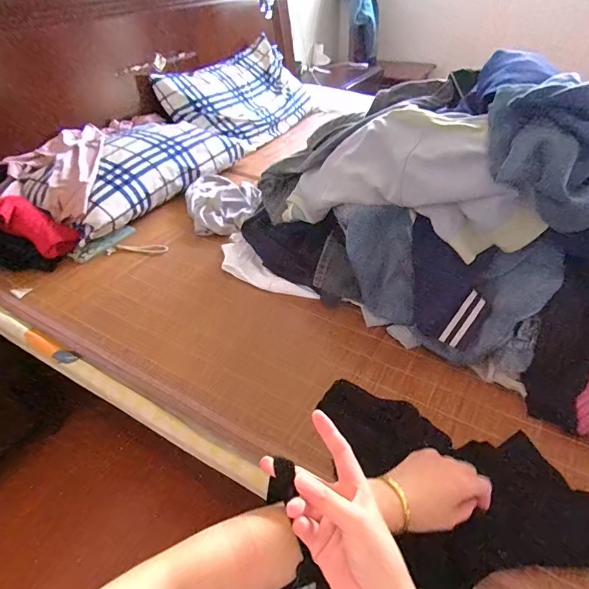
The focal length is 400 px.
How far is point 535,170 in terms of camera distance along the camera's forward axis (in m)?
0.527

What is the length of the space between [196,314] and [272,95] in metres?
1.104

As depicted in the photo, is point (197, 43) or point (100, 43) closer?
point (100, 43)

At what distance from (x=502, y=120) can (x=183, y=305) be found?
24.98 inches

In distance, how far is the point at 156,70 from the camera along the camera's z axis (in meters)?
1.360

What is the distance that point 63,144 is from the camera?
109.3cm

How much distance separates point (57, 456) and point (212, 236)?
0.675 metres

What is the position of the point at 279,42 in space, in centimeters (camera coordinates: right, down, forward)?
(-6.5, -115.8, 183.0)

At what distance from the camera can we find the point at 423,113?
25.78 inches

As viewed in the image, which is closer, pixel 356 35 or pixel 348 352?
pixel 348 352

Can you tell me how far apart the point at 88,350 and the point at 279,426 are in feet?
1.277

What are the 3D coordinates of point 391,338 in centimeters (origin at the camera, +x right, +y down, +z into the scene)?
(18.2, 8.4, 74.4)

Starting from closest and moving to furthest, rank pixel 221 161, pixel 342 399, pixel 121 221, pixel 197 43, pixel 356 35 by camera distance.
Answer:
pixel 342 399 → pixel 121 221 → pixel 221 161 → pixel 197 43 → pixel 356 35

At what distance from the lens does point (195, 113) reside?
1.335m

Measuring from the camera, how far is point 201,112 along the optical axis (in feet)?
4.416

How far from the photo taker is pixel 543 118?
542mm

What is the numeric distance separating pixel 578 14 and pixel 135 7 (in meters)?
2.199

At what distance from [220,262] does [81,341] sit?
0.327m

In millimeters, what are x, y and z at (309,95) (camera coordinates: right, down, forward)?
(62, -820, 1639)

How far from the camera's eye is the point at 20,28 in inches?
41.68

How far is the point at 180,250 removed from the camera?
38.36 inches

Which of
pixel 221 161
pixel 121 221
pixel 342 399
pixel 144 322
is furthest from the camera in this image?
pixel 221 161

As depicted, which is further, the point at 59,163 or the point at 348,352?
the point at 59,163
